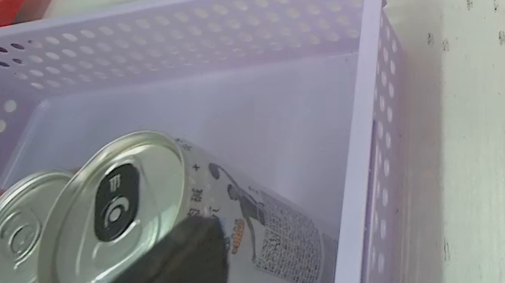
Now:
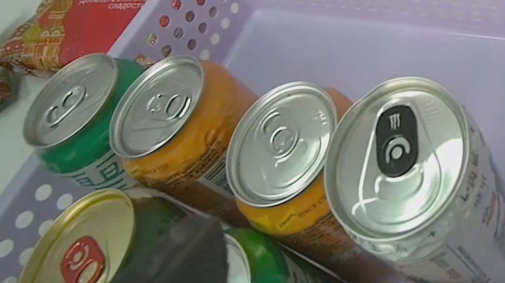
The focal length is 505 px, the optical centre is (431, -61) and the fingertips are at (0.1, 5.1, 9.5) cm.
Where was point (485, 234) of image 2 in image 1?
[236, 263]
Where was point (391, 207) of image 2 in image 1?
[105, 272]
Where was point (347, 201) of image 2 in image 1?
[64, 281]
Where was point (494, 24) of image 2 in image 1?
[295, 48]
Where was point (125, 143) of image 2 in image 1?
out of view
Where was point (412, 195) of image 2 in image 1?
[128, 253]
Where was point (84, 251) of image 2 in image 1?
out of view
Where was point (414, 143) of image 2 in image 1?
[135, 198]
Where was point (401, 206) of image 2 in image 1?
[116, 267]
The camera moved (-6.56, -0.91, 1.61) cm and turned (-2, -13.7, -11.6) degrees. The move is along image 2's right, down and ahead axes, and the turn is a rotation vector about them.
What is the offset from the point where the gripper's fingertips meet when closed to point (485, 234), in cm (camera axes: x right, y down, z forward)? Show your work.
In image 1: (236, 263)
Lens distortion: small
With the camera's turn undone = (236, 263) rotated by (2, 13.7, 11.6) degrees = (314, 187)
Shift in x = 314 − 485 = -171 px
Pixels from centre = 314 − 431 = -117 px
Depth = (focal length × move right − pixels from centre × move ahead) / shift = (505 × (-6.56) − (-117) × 1.61) / (-171) = (-3312.8 − (-188.37)) / (-171) = -3124.43 / (-171) = 18.3 cm
Right of the camera ≈ 1.9 cm
Down from the camera ≈ 10.0 cm
Offset = (right, down, depth) − fingertips = (1.9, 10.0, 18.3) − (0.1, 5.1, 9.5) = (1.8, 4.9, 8.8) cm
Between the fingers? no
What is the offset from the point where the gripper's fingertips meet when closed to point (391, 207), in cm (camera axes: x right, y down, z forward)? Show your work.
In image 1: (105, 272)
Lens distortion: small
With the camera's turn undone = (105, 272) rotated by (2, 13.7, 11.6) degrees = (211, 159)
Shift in x = 211 − 391 = -180 px
Pixels from centre = 211 − 431 = -220 px
Depth = (focal length × move right − pixels from centre × move ahead) / shift = (505 × (-6.56) − (-220) × 1.61) / (-180) = (-3312.8 − (-354.2)) / (-180) = -2958.6 / (-180) = 16.4 cm
Right of the camera ≈ -1.4 cm
Down from the camera ≈ 8.2 cm
Offset = (right, down, depth) − fingertips = (-1.4, 8.2, 16.4) − (0.1, 5.1, 9.5) = (-1.5, 3.1, 6.9) cm
Between the fingers? no
